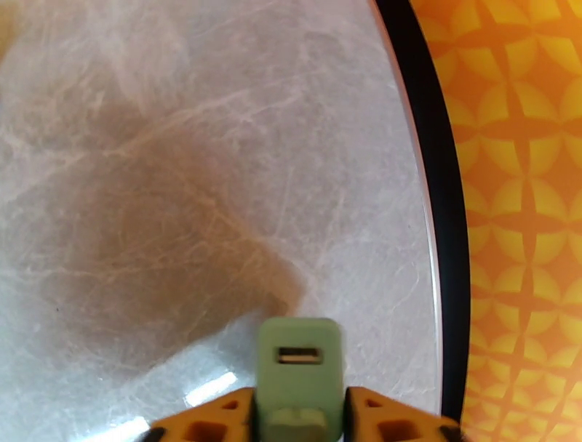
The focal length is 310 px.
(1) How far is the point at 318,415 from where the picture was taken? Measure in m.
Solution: approx. 0.071 m
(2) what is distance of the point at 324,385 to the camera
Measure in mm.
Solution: approx. 77 mm
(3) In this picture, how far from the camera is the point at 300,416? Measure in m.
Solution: approx. 0.070 m
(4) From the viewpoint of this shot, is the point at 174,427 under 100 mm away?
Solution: yes
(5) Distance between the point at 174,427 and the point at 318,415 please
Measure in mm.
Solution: approx. 38 mm
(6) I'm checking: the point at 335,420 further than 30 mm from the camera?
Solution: yes
